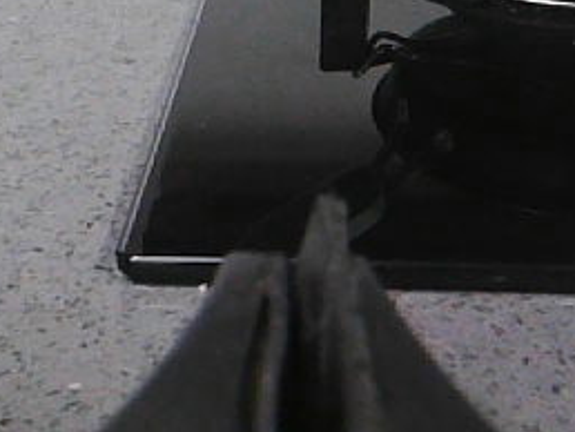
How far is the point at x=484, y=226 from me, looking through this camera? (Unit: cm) 26 centimeters
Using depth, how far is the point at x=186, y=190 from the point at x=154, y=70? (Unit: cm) 8 centimeters
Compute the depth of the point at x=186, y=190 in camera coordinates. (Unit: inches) 11 inches
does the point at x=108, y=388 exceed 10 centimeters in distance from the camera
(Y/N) Y
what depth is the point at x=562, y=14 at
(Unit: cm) 37 centimeters
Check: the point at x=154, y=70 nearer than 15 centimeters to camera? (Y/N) N
